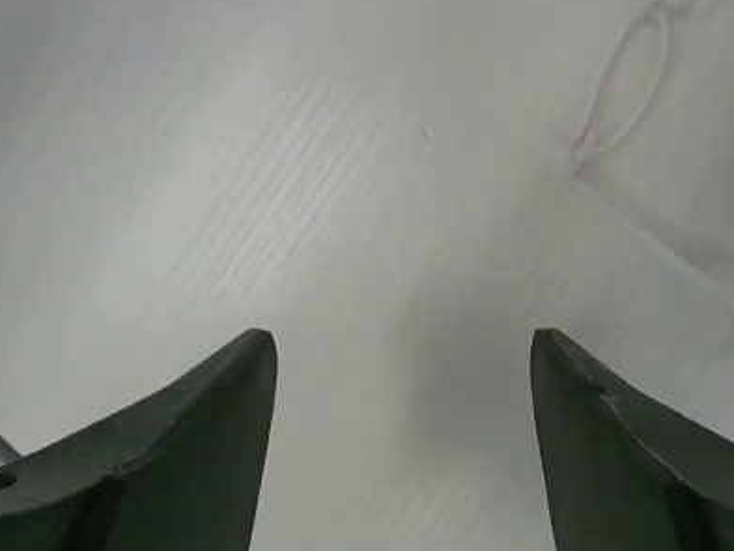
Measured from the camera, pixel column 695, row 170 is 0.19 m away.
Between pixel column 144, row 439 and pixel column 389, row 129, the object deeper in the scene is pixel column 389, row 129.
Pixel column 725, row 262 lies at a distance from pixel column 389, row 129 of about 0.10 m.
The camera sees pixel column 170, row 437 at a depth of 0.09 m.
